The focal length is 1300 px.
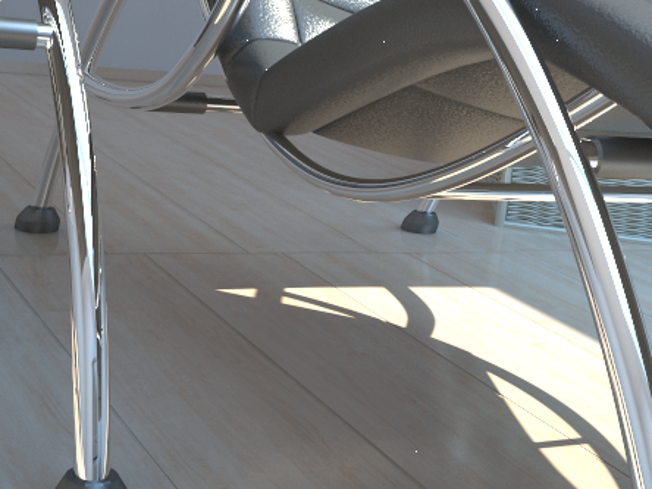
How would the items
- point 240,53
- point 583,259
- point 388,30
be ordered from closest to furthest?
point 583,259
point 388,30
point 240,53

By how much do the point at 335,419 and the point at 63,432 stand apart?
0.31m

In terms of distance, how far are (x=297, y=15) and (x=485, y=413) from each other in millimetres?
554

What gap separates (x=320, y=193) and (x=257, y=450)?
1518mm

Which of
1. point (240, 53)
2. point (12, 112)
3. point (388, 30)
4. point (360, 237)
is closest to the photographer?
point (388, 30)

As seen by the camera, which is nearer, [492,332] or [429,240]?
[492,332]

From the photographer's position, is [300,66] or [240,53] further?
[240,53]

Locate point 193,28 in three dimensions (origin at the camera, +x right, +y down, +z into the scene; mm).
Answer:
(-462, -755, 4575)

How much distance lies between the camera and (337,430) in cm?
152

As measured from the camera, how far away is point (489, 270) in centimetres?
237

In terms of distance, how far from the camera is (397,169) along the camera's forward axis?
3346mm

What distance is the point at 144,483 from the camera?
1.33 metres

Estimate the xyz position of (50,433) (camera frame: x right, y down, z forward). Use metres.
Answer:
(-0.29, 0.20, 1.44)

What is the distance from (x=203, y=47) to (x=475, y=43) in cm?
54

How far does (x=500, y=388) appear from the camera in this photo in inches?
67.9

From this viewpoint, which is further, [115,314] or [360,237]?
[360,237]

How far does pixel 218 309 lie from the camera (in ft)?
6.41

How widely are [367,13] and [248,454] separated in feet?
1.62

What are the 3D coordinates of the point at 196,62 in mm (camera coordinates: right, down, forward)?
(-157, -221, 1590)

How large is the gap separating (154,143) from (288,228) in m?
0.90

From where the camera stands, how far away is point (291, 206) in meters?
2.74

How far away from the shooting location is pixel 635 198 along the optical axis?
1409 millimetres

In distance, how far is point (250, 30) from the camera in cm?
160
